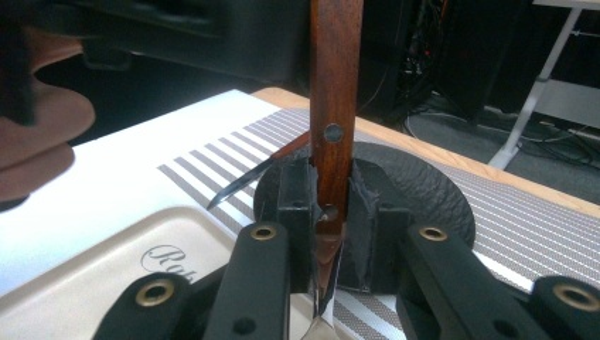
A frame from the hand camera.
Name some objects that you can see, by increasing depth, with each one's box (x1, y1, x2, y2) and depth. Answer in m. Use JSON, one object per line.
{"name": "beige tray", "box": [0, 208, 313, 340], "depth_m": 0.236}
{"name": "striped placemat", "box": [158, 109, 600, 339], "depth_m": 0.293}
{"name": "black round plate", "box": [253, 142, 475, 248], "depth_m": 0.314}

